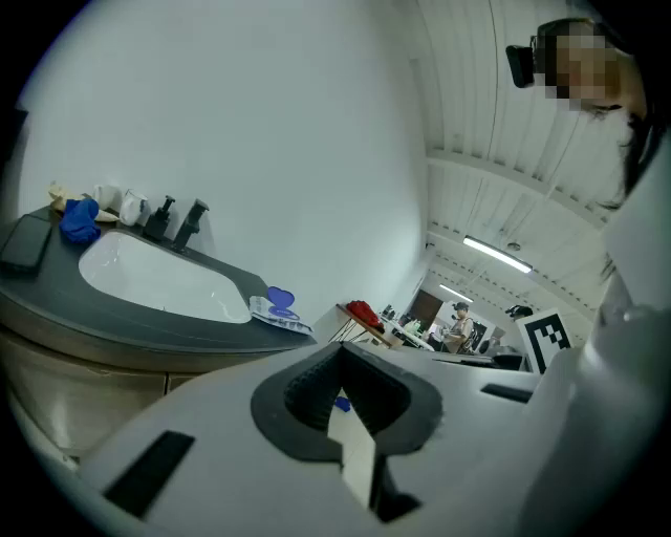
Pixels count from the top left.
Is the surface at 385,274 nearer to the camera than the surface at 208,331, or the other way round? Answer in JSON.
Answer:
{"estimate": "surface at 208,331"}
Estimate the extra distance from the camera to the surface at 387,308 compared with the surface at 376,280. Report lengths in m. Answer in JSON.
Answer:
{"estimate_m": 0.73}
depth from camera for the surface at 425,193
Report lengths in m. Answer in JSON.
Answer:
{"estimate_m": 1.94}
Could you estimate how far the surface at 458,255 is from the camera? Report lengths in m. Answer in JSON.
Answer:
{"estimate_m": 3.19}
